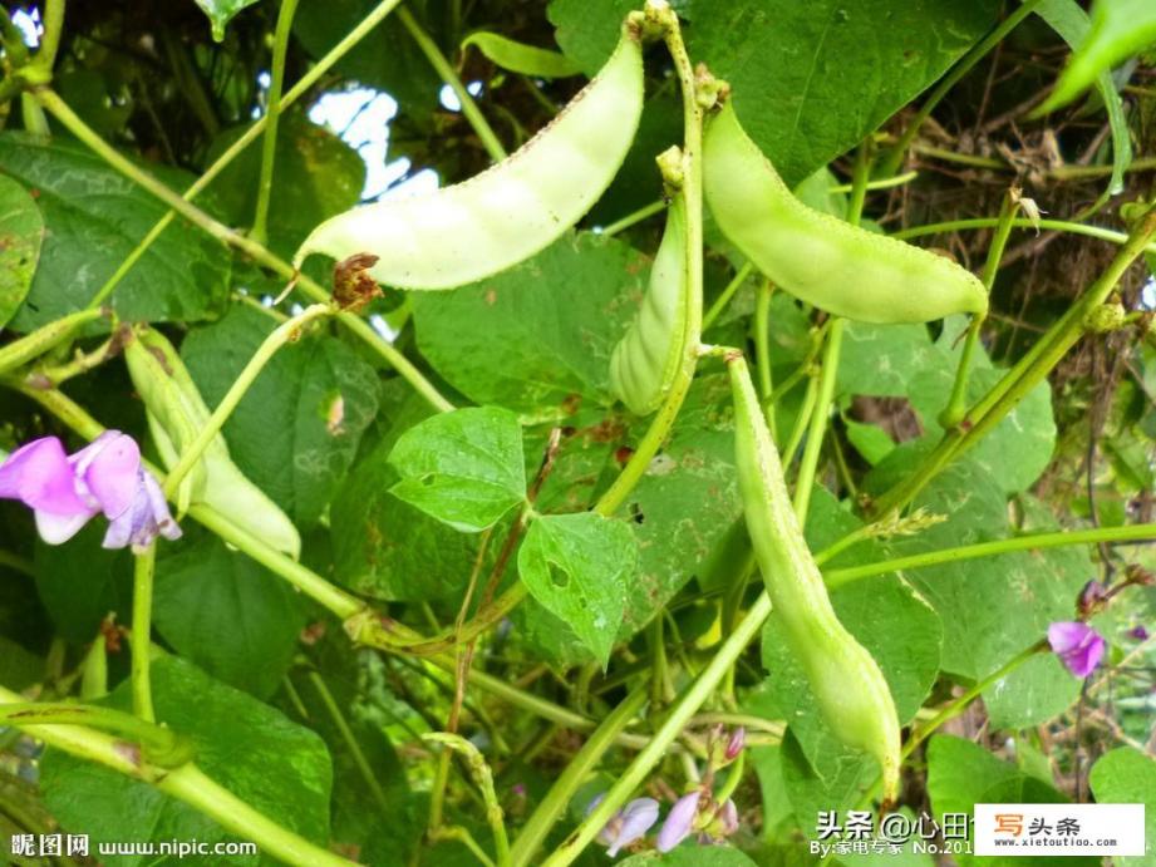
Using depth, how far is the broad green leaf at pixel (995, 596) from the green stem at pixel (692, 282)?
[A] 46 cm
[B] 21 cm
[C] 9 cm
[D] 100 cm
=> [B]
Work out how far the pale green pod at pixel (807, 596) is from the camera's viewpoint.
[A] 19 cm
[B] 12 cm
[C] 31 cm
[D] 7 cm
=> [C]
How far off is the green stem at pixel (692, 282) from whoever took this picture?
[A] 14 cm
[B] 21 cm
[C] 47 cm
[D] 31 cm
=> [D]
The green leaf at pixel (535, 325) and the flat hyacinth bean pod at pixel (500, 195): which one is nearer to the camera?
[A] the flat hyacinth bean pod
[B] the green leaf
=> [A]
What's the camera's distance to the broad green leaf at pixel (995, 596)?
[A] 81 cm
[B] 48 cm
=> [B]
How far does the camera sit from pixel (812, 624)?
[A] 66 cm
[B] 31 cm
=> [B]
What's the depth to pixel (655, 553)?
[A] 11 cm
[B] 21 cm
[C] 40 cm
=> [C]
